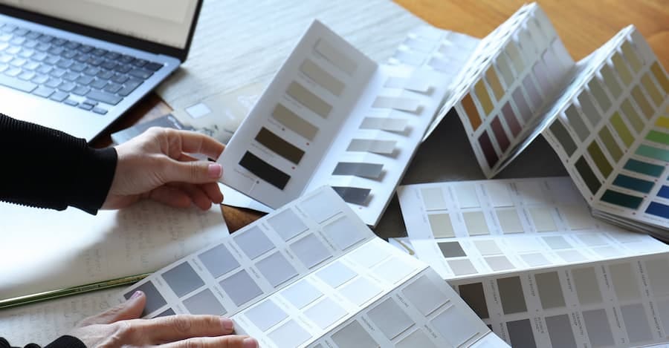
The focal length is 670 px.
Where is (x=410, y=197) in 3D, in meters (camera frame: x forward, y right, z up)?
(0.91, 0.10, -0.03)

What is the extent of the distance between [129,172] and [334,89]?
0.33m

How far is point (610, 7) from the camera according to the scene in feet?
4.45

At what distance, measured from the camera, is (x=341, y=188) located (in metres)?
0.90

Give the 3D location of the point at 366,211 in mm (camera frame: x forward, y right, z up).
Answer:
(864, 42, -48)

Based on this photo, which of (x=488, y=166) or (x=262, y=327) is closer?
(x=262, y=327)

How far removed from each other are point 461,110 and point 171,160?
393 millimetres

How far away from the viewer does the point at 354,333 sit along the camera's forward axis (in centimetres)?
69

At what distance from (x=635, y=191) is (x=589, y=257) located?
0.52ft

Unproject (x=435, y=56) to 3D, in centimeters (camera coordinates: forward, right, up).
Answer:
(115, 17, 20)

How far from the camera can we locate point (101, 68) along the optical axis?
3.43ft

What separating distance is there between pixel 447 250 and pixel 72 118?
57cm

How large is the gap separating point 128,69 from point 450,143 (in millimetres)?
517

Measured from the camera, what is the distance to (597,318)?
0.76 m

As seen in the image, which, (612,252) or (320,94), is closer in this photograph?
(612,252)

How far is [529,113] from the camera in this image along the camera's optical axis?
1.01m

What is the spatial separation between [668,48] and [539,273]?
2.25ft

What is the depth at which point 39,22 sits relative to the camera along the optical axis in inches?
43.9

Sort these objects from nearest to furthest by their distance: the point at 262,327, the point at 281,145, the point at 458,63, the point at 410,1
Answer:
the point at 262,327 → the point at 281,145 → the point at 458,63 → the point at 410,1

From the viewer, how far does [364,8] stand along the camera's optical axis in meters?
1.33

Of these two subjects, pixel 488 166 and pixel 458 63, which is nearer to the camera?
pixel 488 166

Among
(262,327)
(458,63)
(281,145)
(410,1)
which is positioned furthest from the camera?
(410,1)

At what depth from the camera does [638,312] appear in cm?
77
